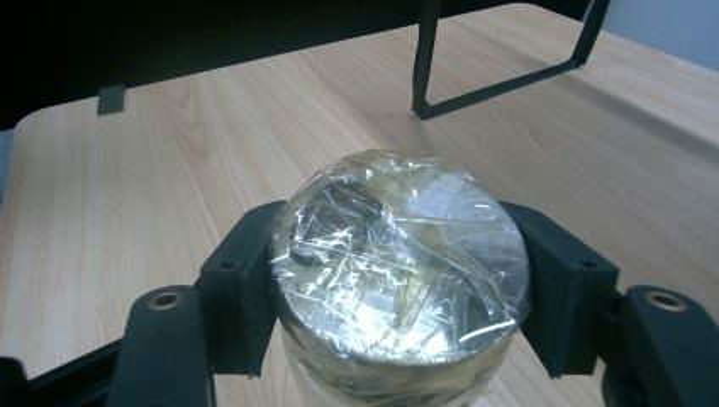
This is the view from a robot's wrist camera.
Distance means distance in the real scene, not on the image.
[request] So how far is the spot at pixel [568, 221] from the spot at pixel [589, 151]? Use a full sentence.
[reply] A straight line from the spot at pixel [568, 221] to the spot at pixel [589, 151] would be 106 millimeters long.
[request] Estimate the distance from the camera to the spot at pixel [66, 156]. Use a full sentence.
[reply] The camera is separated from the spot at pixel [66, 156] by 346 millimeters.
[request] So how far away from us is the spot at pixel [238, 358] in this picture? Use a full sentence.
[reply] Along the camera's viewing axis, the spot at pixel [238, 358] is 73 millimeters out.
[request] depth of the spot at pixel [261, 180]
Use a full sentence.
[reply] Measured from the camera, the spot at pixel [261, 180] is 321 millimeters away.
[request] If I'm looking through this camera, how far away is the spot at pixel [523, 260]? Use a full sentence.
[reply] The picture puts the spot at pixel [523, 260] at a depth of 80 millimeters.
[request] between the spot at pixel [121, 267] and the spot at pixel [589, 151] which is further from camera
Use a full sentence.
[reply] Comparing how far the spot at pixel [121, 267] and the spot at pixel [589, 151] are from the camera, the farther is the spot at pixel [589, 151].
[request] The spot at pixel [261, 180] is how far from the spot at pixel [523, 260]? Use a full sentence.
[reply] The real-world distance between the spot at pixel [523, 260] and the spot at pixel [261, 180] is approximately 271 millimeters.
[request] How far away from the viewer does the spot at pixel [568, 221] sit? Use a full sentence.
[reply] The camera's distance to the spot at pixel [568, 221] comes out to 279 millimeters.
